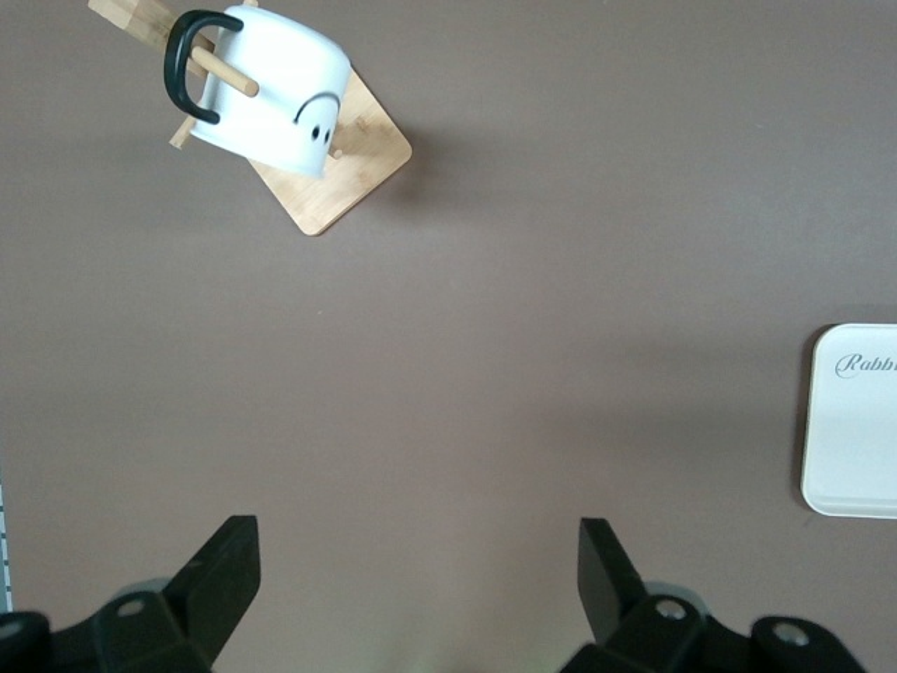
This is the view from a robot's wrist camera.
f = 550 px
- Seen from my wrist camera, is the cup above or below my line, and how far? Tell me briefly.
- Approximately 184 mm up.
- Left or right of the gripper: the handle at pixel (191, 21)? Tell me briefly.
- I'd say left.
- Is the cup still farther away than 100 mm along the line the tool tip is pointing? Return a boolean.
- True
- how far is the cup off the gripper centerline, left or right? Tell me briefly.
- Estimate: 100 mm left.
- Teleop check: in the wrist view, should I jog up or down to line up with the handle at pixel (191, 21), and how far? Tell me briefly.
- I'd say 233 mm up.
